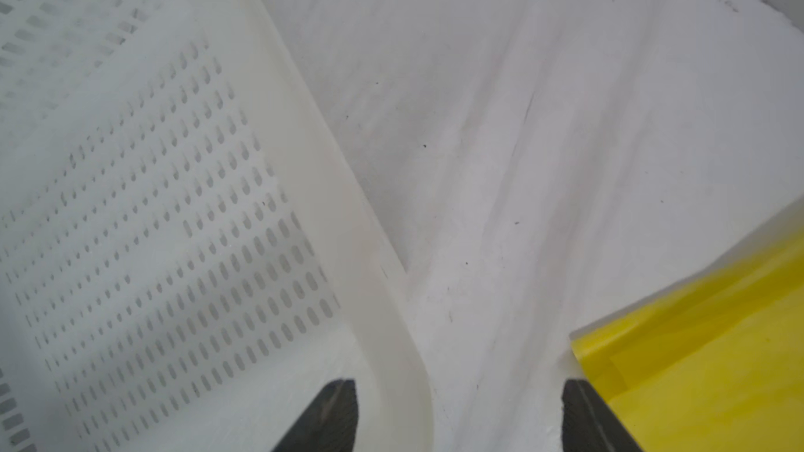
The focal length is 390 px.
Input: Camera view: the white perforated basket near (x=160, y=272) left or right of the gripper?
A. right
B. left
Output: B. left
Input: For this image, determine the depth of the white perforated basket near (x=160, y=272).
A. 0.163 m
B. 0.239 m
Output: B. 0.239 m
